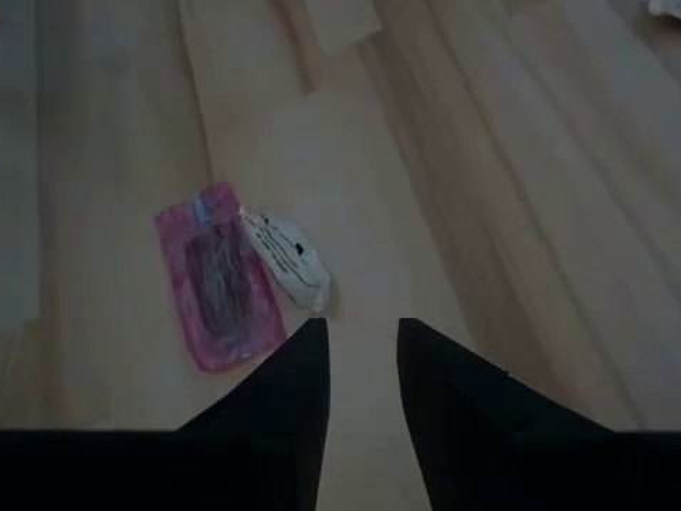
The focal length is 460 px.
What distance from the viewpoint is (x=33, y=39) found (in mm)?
396

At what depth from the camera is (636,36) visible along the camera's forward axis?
0.26m

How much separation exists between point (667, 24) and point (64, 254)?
15.12 inches

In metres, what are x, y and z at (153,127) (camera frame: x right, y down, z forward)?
(-0.132, -0.091, 0.322)

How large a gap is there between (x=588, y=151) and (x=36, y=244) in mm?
350

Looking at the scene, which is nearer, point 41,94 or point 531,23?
point 531,23

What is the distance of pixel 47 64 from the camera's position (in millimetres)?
378

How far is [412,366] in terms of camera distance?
0.09 m

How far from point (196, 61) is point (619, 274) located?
0.987ft

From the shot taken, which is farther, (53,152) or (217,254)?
(53,152)

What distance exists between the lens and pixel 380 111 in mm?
279

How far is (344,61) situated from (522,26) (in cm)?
10.8

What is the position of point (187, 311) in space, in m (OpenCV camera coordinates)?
(-0.088, 0.032, 0.262)

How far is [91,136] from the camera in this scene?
1.100 feet

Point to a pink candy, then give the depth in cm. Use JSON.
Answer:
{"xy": [220, 277], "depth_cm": 26.4}

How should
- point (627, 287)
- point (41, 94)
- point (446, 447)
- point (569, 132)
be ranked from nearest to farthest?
1. point (446, 447)
2. point (627, 287)
3. point (569, 132)
4. point (41, 94)

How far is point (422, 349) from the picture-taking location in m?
0.09

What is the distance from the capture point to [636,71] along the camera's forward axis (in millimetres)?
248
